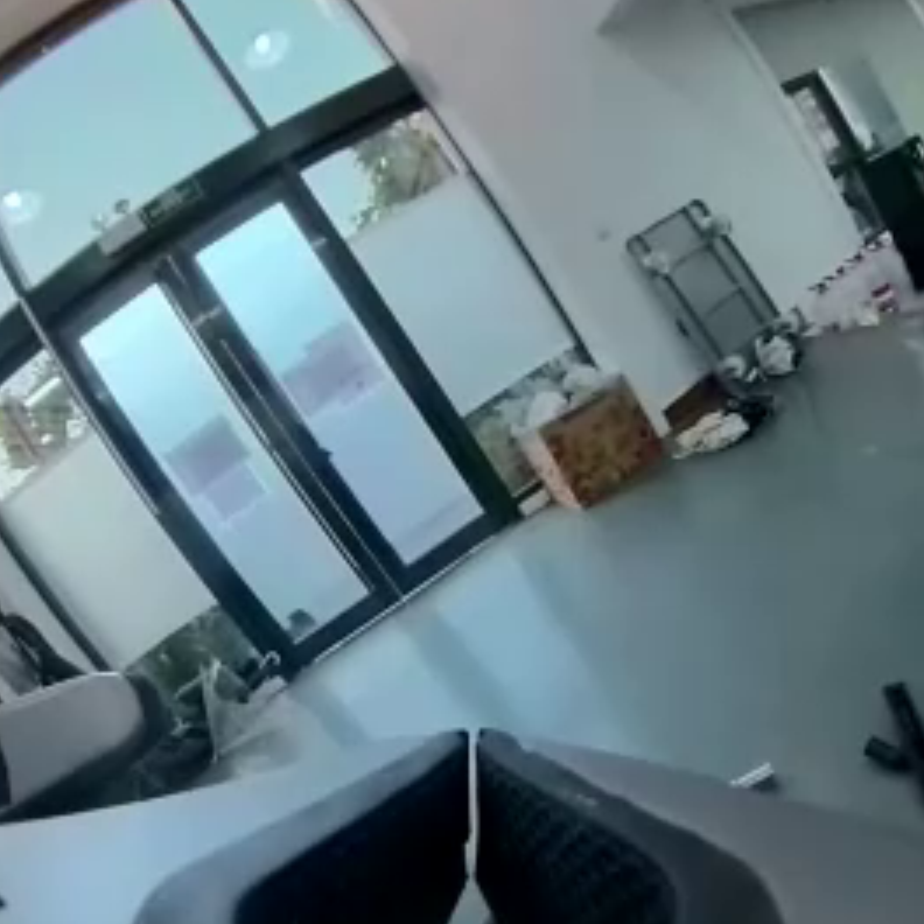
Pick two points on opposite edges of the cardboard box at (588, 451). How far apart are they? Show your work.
Real size ≈ 65.5 cm
Endpoints: (544, 479), (645, 417)
Apparent size = √((645 - 544)² + (479 - 417)²) = 119 px
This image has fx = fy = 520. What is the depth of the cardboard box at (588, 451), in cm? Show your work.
Depth = focal length · real size / apparent size = 520 · 65.5 / 119 = 286.2 cm
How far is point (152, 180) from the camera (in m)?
2.494
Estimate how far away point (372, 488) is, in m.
2.942
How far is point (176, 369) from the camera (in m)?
2.637
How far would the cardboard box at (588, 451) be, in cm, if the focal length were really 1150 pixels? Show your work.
Depth = focal length · real size / apparent size = 1150 · 65.5 / 119 = 633.0 cm
